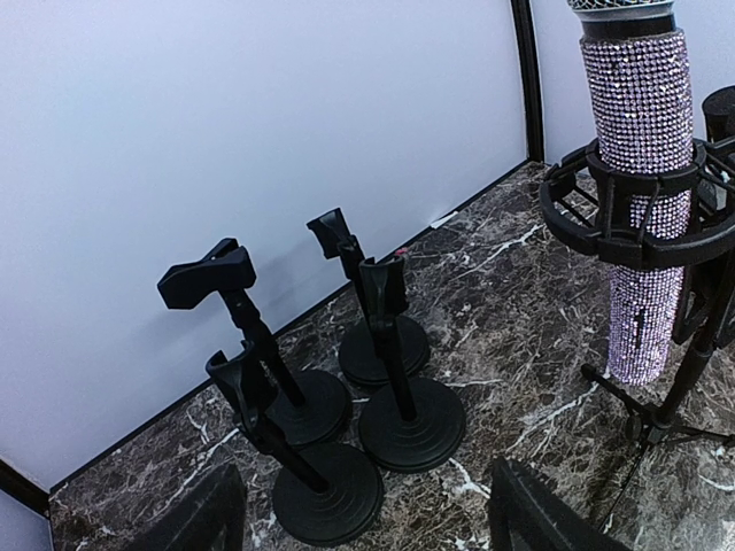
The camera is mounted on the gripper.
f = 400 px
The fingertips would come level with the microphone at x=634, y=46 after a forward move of 5.6cm.
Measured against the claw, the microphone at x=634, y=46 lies right.
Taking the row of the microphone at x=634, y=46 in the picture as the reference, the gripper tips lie below it.
